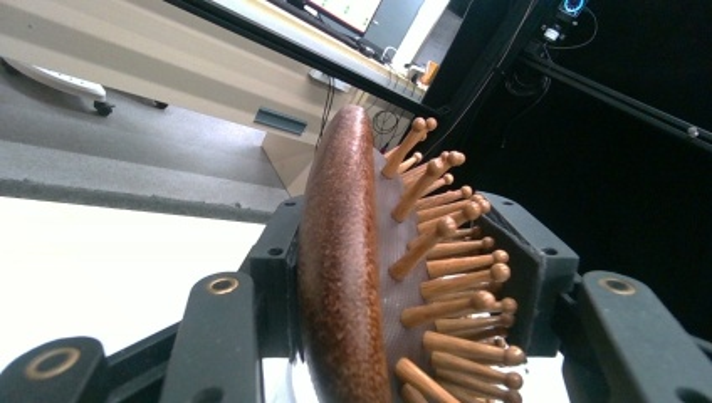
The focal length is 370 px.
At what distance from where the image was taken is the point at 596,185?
112.5 cm

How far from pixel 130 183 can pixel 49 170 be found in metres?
0.220

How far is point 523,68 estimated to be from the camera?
1.293 meters

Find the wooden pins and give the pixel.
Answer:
[465, 279]

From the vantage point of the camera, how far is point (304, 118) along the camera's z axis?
1.461 m

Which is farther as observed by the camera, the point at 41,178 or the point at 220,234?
the point at 41,178

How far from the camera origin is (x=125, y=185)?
1246mm

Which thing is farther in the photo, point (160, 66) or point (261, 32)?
point (160, 66)

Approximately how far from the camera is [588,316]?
6.5 centimetres

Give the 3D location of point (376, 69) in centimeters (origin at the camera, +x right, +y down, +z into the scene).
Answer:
(8.0, -52.6, 144.9)

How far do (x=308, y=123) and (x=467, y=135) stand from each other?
62.9cm

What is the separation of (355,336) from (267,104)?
4.574 ft

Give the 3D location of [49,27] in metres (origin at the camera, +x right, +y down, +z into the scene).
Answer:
(-0.801, -0.454, 0.944)

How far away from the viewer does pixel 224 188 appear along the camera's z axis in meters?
1.532

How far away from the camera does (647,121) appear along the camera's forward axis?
97.9 centimetres

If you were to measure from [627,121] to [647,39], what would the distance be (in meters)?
0.249

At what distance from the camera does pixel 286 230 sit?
89mm

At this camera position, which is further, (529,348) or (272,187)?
(272,187)
